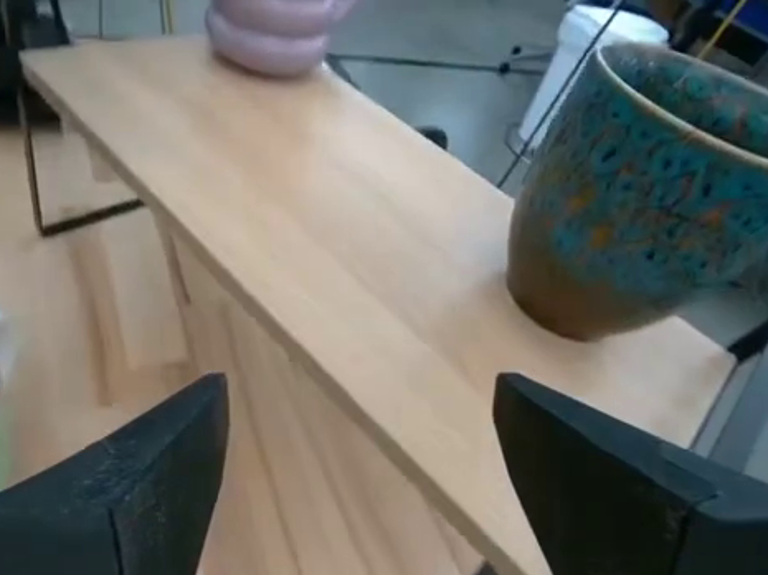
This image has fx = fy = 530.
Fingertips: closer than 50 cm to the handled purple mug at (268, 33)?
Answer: yes
